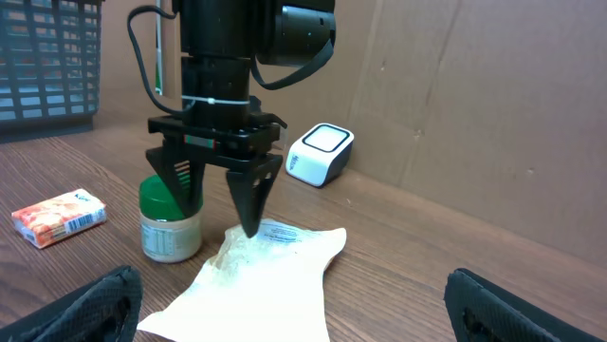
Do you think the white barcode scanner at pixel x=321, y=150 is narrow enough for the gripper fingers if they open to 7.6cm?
No.

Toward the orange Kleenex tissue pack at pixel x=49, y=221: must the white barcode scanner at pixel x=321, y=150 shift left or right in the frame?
Left.

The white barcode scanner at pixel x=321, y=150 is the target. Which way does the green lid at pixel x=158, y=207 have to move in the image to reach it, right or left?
Right.

